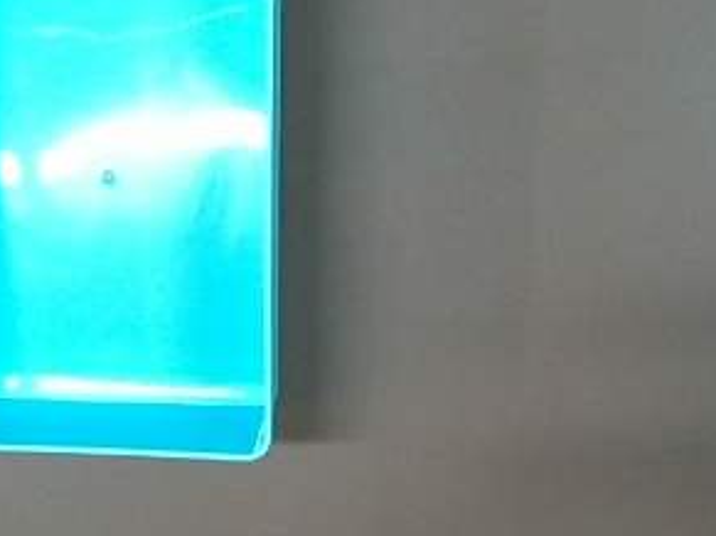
Query: I want to know how far the point at 313,490 is from the camera.
A. 2588 mm
B. 1283 mm
C. 636 mm
D. 5220 mm
Result: C. 636 mm
Query: For the log: distance between the point at 599,215 and the point at 237,520?
A. 607 mm
B. 2266 mm
C. 1173 mm
D. 314 mm
Result: D. 314 mm
Query: what is distance of the point at 599,215 to the camera
A. 619 mm
B. 1356 mm
Result: A. 619 mm
Query: how far away is the point at 237,520 from the camera in this shot
A. 292 mm
B. 640 mm
Result: B. 640 mm
Query: For the log: distance between the point at 193,512 and the point at 313,490?
A. 85 mm
B. 128 mm
C. 193 mm
D. 290 mm
Result: A. 85 mm
Query: What's the distance between the point at 505,301 and the point at 581,446?
A. 432 mm
B. 174 mm
C. 110 mm
D. 274 mm
Result: C. 110 mm
